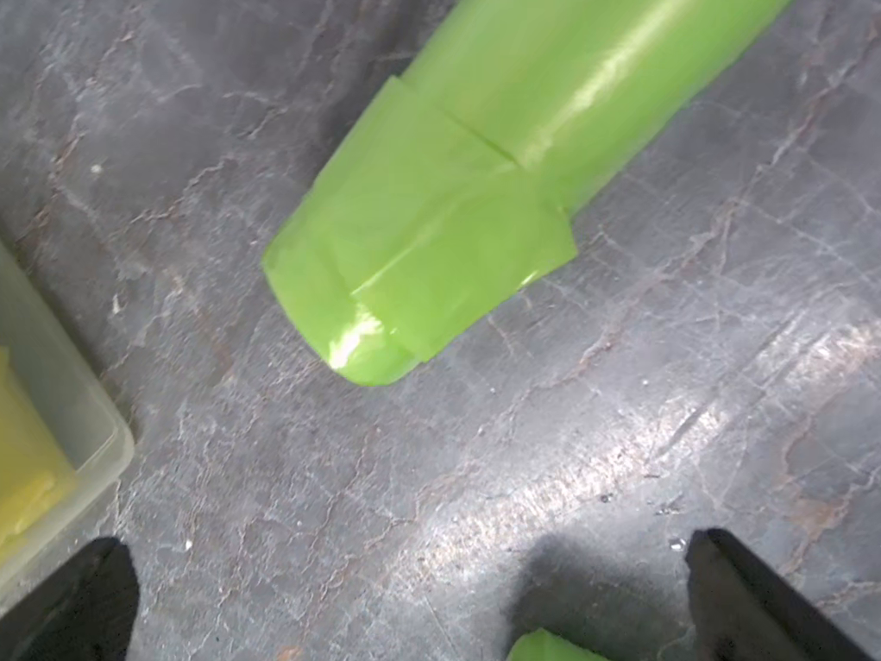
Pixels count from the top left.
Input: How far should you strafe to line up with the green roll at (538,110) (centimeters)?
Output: right by 2.6 cm
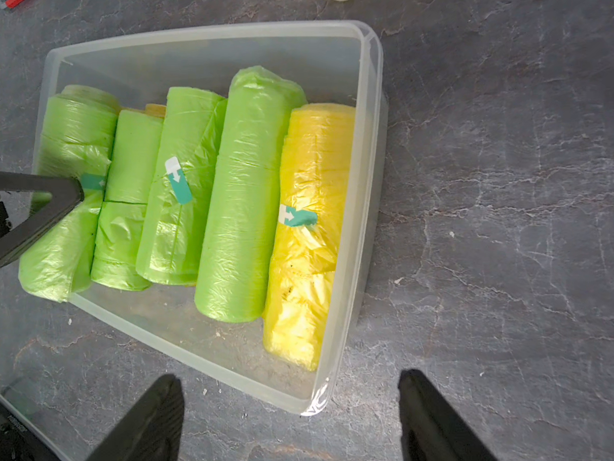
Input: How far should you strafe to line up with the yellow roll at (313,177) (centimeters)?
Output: right by 1.3 cm
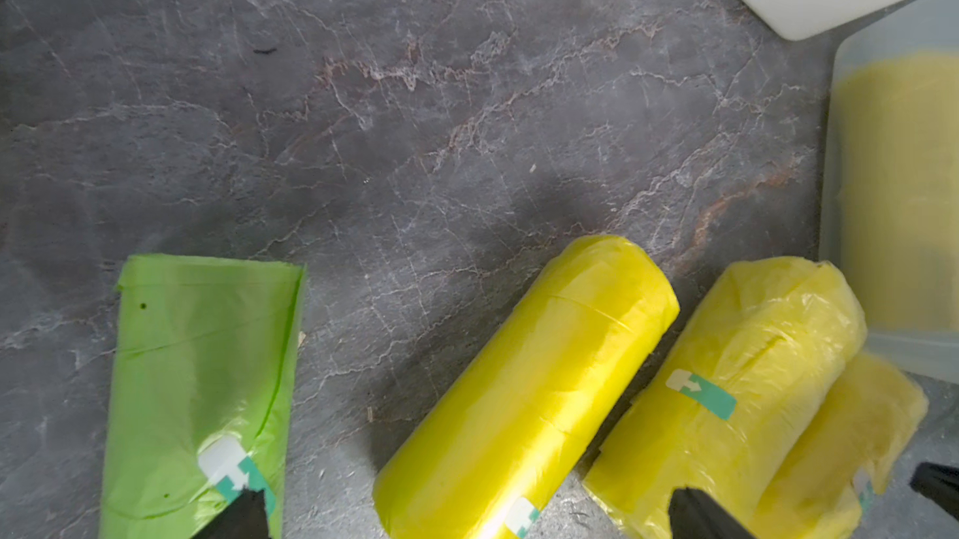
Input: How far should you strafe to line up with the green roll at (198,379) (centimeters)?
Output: left by 7.1 cm
